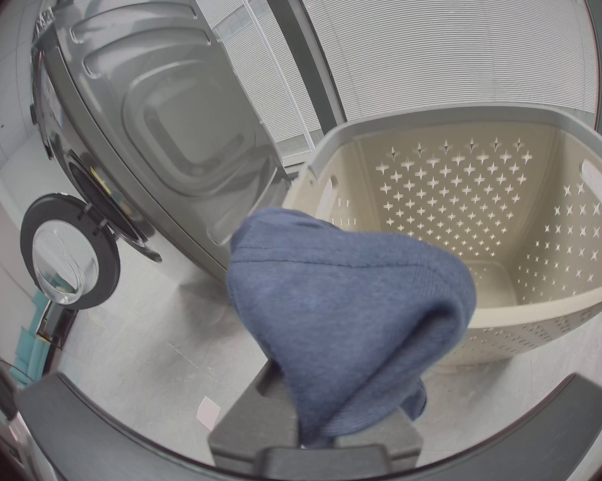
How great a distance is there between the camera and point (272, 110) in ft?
2.540

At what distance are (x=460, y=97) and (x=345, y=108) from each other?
497 mm

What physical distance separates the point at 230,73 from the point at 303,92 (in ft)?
1.408

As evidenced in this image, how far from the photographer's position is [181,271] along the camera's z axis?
1.460ft

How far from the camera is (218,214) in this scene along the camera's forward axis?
0.356 m

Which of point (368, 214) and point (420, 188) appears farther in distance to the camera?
point (368, 214)

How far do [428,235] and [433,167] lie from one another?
0.161 metres

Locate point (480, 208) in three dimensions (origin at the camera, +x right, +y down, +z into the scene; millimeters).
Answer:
(313, -50, 241)

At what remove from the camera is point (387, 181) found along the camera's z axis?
10.86 inches

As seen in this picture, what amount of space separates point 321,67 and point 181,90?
542mm

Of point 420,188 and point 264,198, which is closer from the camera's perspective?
point 420,188

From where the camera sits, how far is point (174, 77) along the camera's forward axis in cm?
23.3

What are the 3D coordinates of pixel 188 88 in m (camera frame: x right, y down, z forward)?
(-0.224, -0.289, 0.264)

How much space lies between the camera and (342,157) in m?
0.246

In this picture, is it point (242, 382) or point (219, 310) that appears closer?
point (242, 382)

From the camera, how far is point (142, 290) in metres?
0.915

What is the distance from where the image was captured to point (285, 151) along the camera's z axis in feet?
3.121
